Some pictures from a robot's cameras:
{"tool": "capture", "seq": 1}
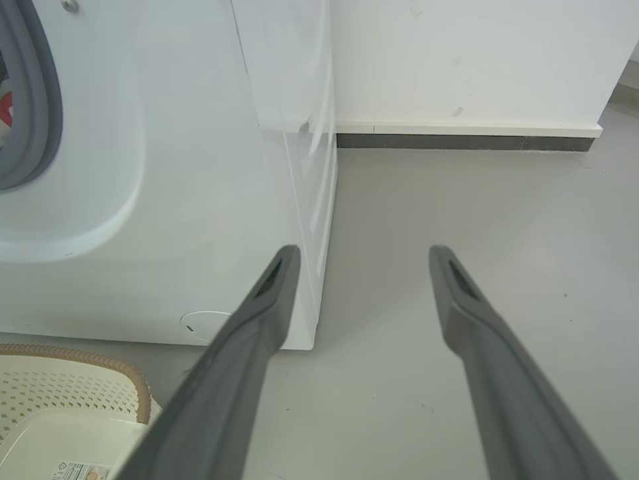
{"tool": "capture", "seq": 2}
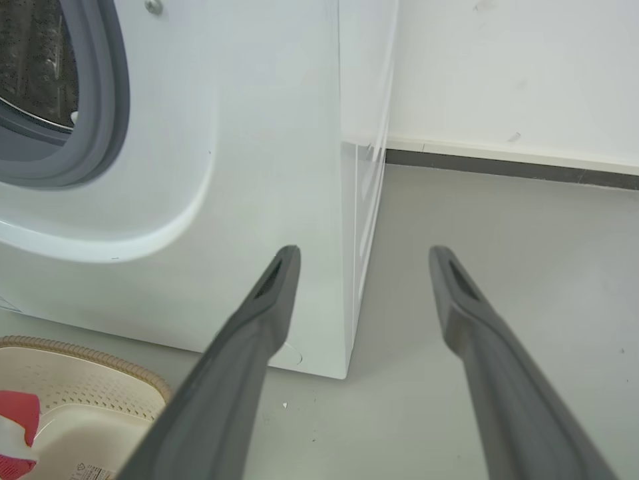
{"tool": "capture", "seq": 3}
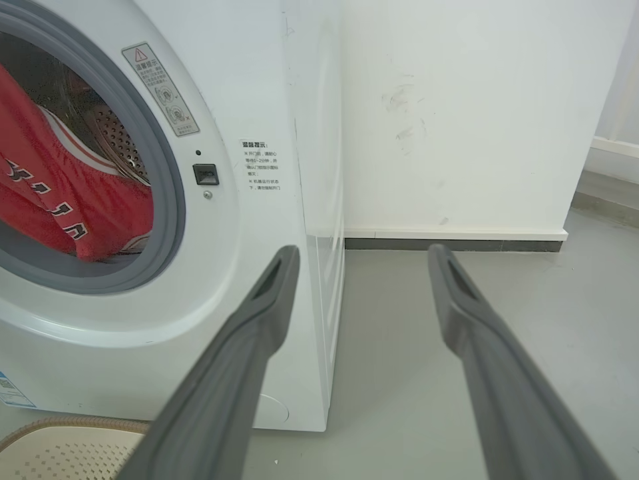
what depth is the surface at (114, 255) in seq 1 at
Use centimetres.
35.1
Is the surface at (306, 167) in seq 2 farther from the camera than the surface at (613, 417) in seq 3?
No.
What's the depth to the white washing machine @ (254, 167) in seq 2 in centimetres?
21.6
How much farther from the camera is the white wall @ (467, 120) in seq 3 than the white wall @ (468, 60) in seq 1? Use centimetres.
10.8
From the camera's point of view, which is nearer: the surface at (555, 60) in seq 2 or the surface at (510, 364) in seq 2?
surface at (510, 364) in seq 2
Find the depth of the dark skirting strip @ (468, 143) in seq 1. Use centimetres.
82.6
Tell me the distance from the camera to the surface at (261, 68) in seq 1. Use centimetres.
22.2
